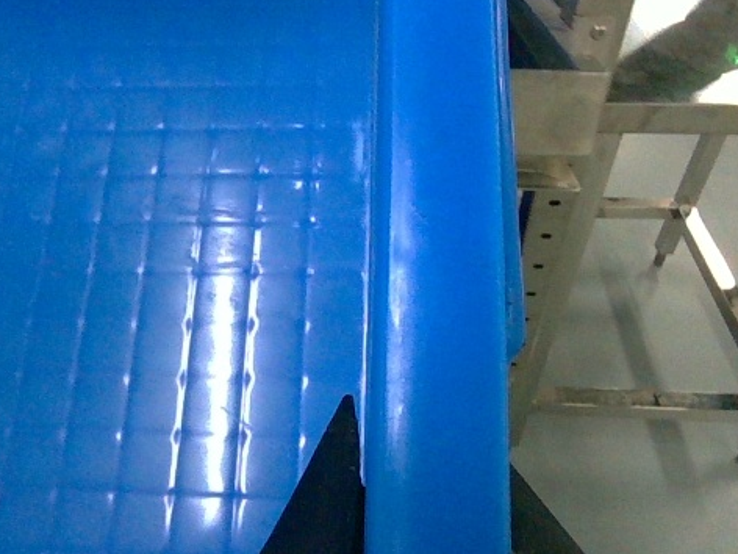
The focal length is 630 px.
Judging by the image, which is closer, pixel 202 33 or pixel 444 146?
pixel 444 146

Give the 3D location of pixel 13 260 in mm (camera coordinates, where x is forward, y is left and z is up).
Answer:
(242, 142, 7)

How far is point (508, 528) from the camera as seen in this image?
6.7 cm

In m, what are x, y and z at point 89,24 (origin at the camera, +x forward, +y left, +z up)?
(0.273, 0.125, 0.114)

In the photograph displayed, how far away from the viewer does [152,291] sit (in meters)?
0.240

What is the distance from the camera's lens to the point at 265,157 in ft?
0.837

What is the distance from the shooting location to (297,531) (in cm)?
6.6

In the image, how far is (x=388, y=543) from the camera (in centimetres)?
6.7

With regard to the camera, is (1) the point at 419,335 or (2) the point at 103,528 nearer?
(1) the point at 419,335

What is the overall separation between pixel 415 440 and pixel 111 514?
180 millimetres

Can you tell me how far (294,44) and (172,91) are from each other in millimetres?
56

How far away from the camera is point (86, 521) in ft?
0.690

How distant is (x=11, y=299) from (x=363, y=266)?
0.452 feet

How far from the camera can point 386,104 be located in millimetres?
81

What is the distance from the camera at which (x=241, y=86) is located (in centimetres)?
26.2

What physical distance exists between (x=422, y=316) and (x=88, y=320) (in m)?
0.199

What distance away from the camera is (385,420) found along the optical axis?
0.234ft

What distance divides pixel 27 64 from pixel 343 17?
0.140 metres

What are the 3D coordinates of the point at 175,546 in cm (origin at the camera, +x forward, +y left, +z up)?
(20.6, 6.4, -9.0)

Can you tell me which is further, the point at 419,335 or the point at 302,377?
the point at 302,377
